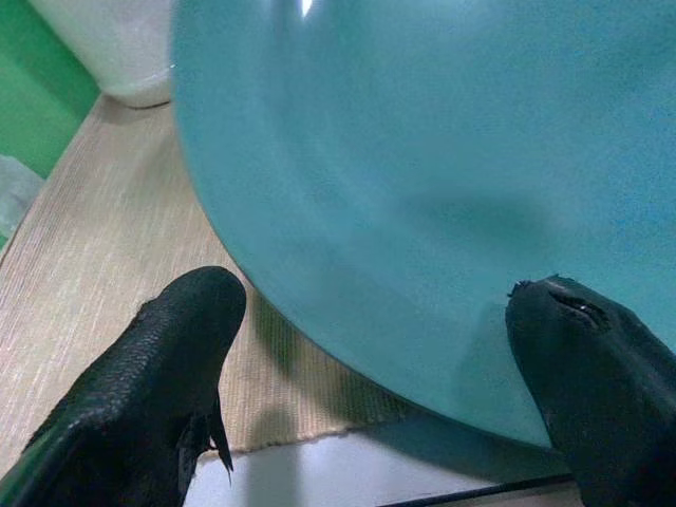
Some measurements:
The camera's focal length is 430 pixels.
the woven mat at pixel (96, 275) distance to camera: 19 cm
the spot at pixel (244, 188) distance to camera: 13 cm
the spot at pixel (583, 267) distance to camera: 11 cm
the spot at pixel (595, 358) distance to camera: 7 cm
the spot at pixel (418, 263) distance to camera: 12 cm
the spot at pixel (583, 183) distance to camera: 12 cm
